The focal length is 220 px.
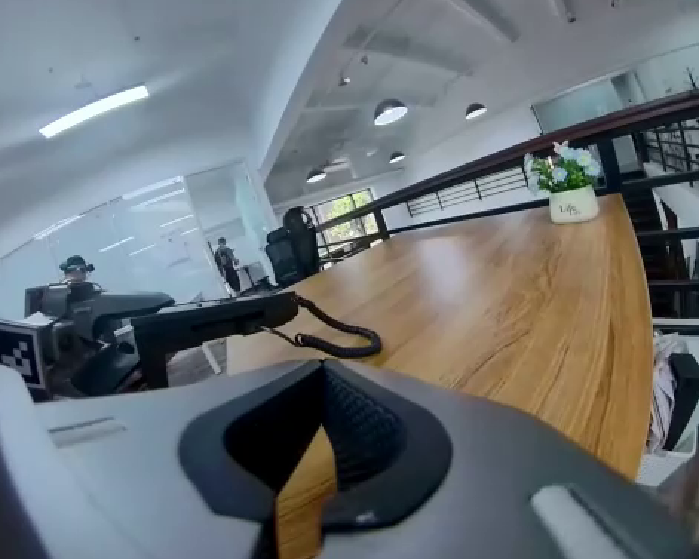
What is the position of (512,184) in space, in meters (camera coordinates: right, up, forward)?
(3.700, 1.990, 4.236)

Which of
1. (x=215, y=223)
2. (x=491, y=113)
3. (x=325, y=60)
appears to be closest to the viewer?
(x=325, y=60)

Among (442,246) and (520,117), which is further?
(520,117)

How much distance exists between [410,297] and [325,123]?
5178mm

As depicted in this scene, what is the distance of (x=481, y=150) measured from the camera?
4.380 meters

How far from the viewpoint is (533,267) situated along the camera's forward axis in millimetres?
342

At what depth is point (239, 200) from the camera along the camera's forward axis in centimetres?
327.6

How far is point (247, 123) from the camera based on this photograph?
268.8cm

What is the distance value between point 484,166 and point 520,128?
491.7cm

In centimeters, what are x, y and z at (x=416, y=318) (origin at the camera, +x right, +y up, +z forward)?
(10.9, -6.4, 36.8)

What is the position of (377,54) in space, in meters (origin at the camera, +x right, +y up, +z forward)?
(0.555, 3.552, 2.569)

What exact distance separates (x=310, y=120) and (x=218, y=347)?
14.678 ft

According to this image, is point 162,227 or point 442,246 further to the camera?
point 162,227

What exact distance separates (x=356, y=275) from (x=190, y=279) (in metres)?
2.842

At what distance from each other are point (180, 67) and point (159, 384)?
10.678 ft

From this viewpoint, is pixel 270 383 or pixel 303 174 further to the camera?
pixel 303 174

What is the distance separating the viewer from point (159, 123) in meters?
1.987

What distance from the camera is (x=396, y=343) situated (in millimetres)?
323

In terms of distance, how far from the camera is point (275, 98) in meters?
1.773

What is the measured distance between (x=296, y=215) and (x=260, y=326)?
149.8 cm

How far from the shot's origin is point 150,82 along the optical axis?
1405 mm

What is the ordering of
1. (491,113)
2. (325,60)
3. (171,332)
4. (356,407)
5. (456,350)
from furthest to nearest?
(491,113), (325,60), (456,350), (171,332), (356,407)

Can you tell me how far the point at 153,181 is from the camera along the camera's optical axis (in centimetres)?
216.5
